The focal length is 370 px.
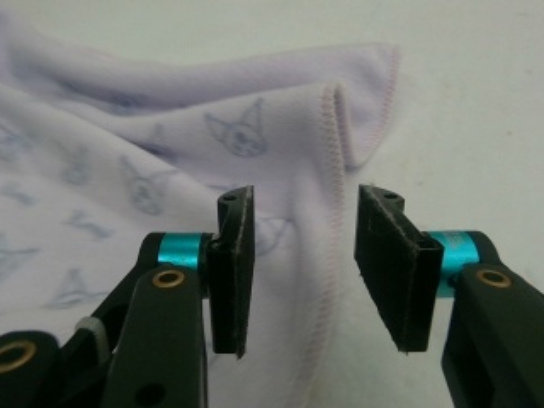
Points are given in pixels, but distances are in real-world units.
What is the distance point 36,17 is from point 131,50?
0.134 meters

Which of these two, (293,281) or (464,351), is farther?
(293,281)

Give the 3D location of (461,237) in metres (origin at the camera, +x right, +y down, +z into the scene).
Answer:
(0.040, 0.007, 0.079)

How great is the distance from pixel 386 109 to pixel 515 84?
7.6 cm

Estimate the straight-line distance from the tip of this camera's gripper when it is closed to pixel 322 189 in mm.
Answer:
35

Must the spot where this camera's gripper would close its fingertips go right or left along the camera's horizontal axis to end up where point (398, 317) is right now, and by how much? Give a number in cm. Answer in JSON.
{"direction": "right", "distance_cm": 1.9}

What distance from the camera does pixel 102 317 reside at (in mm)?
66

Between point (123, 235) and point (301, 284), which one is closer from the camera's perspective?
point (301, 284)

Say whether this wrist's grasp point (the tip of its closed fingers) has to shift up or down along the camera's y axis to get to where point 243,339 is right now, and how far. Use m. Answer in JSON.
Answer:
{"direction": "down", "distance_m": 0.024}

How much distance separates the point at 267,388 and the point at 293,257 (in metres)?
0.043

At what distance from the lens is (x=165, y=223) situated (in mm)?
156

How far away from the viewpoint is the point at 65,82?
0.196m

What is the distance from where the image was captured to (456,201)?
0.157 m

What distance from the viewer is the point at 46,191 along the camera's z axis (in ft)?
0.579

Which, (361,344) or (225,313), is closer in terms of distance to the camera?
(225,313)

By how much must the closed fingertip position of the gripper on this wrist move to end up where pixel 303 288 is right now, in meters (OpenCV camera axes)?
(0.002, 0.020, 0.004)

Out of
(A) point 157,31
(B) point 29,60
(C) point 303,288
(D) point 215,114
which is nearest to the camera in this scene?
(C) point 303,288

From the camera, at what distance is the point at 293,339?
0.359 feet

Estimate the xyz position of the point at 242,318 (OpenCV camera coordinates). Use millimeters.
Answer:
(-6, 25, 80)

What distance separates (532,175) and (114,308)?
0.173 metres

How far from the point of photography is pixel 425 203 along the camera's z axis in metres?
0.158

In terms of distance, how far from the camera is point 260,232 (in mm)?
141

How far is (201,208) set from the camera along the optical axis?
0.151 metres

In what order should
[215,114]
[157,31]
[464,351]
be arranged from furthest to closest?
[157,31] > [215,114] > [464,351]

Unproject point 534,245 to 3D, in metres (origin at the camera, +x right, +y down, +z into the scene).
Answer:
(0.100, 0.016, 0.141)

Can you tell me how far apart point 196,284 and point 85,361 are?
0.021 metres

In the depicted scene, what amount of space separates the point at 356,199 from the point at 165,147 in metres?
0.091
